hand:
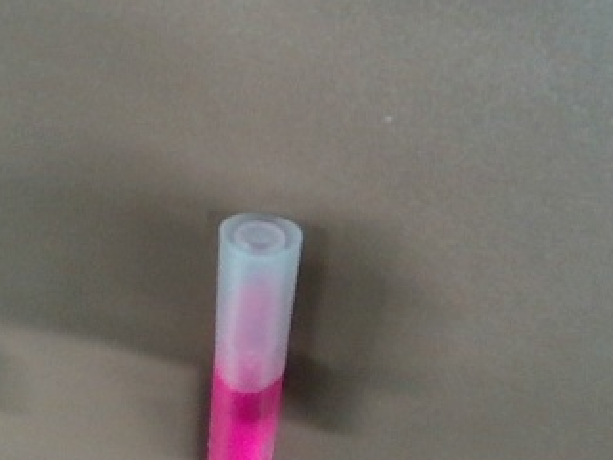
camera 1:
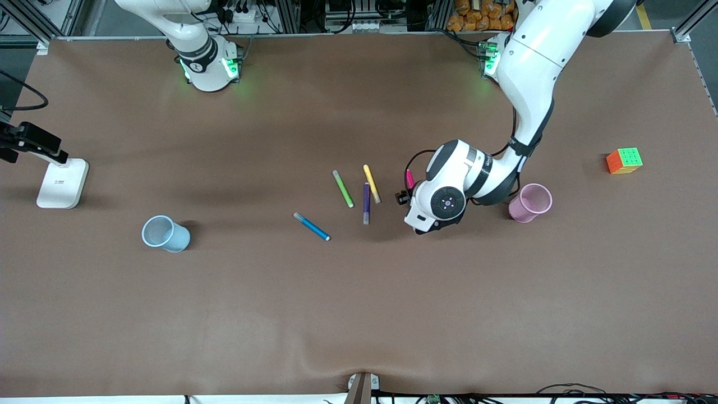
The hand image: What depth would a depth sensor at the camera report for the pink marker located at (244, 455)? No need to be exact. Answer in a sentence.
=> Relative to the camera, the pink marker located at (244, 455) sits at a depth of 17 cm.
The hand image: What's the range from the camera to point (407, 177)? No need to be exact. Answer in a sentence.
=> Point (407, 177) has a depth from the camera of 14 cm.
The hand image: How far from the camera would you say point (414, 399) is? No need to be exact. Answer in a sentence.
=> The camera depth at point (414, 399) is 17 cm.
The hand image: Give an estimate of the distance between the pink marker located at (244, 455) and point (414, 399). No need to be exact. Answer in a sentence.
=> Between the pink marker located at (244, 455) and point (414, 399), the distance is 4 cm.
